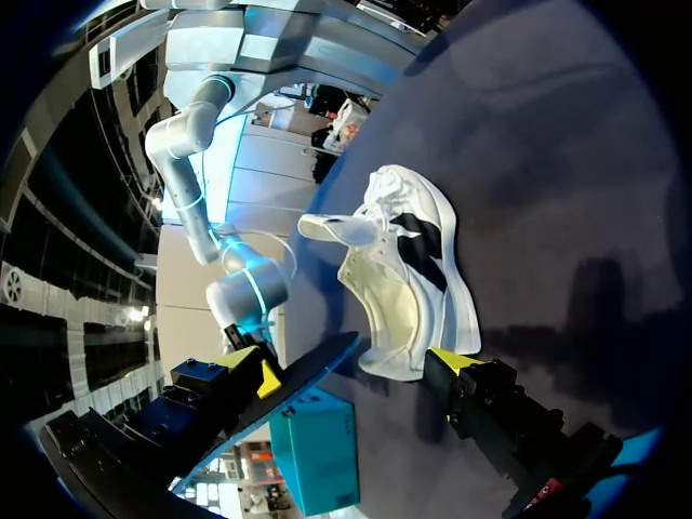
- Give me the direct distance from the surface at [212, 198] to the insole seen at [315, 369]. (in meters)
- 2.057 meters
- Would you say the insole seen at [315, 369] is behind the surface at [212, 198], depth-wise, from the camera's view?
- nope
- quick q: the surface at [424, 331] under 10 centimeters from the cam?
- nope
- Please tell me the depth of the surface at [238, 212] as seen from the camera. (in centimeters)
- 213.8 centimeters
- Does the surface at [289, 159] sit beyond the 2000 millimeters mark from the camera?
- yep
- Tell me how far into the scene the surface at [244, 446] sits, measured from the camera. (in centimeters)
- 274.9 centimeters
